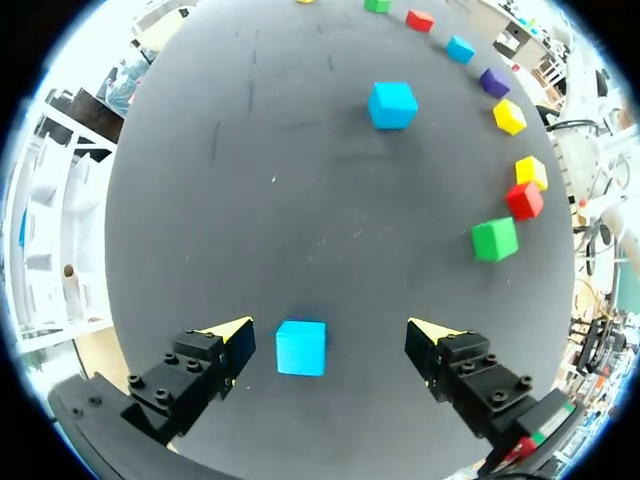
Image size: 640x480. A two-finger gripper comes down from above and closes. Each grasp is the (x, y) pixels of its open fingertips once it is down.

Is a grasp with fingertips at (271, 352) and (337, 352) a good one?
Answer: Yes

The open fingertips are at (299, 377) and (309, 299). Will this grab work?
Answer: Yes

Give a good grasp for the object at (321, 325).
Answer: [[269, 339], [339, 342]]

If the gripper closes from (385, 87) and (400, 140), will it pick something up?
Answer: Yes

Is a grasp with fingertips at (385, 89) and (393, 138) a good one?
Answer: Yes

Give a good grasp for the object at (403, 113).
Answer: [[351, 125], [429, 125]]

